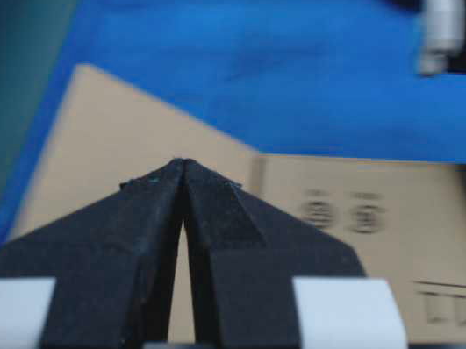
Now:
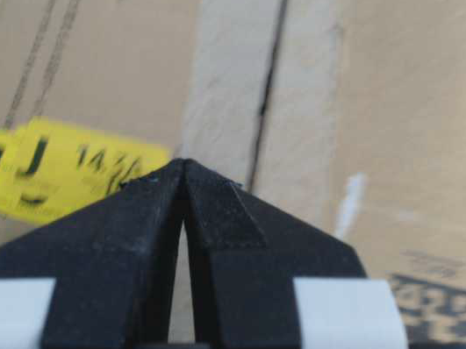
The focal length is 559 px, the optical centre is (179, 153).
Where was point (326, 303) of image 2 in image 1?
on the gripper
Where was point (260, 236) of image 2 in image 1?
on the gripper
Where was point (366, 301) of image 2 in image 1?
on the gripper
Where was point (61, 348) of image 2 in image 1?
on the gripper
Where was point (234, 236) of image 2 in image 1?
on the gripper
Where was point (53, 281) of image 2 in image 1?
on the gripper
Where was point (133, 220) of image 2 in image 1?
on the gripper
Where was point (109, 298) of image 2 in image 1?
on the gripper
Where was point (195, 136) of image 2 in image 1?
out of view
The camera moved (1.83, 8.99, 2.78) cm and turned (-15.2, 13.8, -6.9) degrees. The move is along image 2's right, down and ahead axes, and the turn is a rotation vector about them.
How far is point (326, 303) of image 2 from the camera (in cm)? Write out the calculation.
In image 1: it moves with the camera, so can't triangulate
Depth ≈ 6.8 cm
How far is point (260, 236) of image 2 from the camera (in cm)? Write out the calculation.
In image 1: it moves with the camera, so can't triangulate
Depth ≈ 8.6 cm
